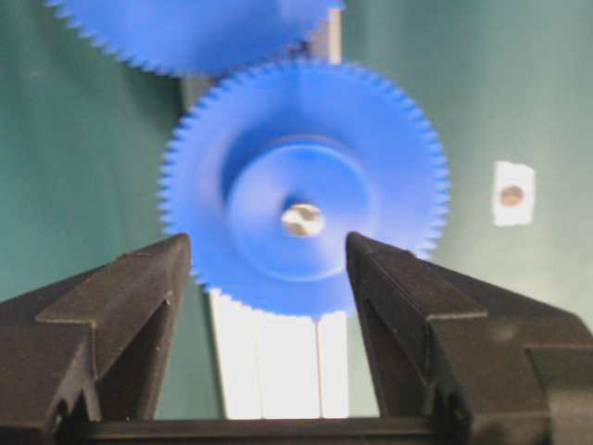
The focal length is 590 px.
Say the depth of the shaft at <302, 219>. Answer in metres. Roughly is fine. Answer in a sentence.
It's about 0.20 m away.
checking depth order, the spot at <208, 252> or the spot at <589, 153> nearer the camera? Answer in a sentence.
It's the spot at <208, 252>.
If I'm looking through this camera, how far away is the spot at <436, 60>, in metres? Roughly is fine. Answer in a sentence.
It's 0.26 m away.
The shaft at <302, 219> is how far from the spot at <453, 165>, in metres? Roughly is fine. Tell me briefly.
Roughly 0.11 m in a straight line.
What is the Euclidean distance between the spot at <589, 153> and the spot at <208, 252>, in metres? Roughly is fine. Tell me briefly.
Roughly 0.18 m.
what depth is the spot at <119, 147> at
Answer in metres. Roughly is fine. Tell me briefly.
0.28 m.
What depth does the camera see the spot at <418, 184> at, in metres? Roughly is fine. Answer in a sentence.
Its depth is about 0.21 m.
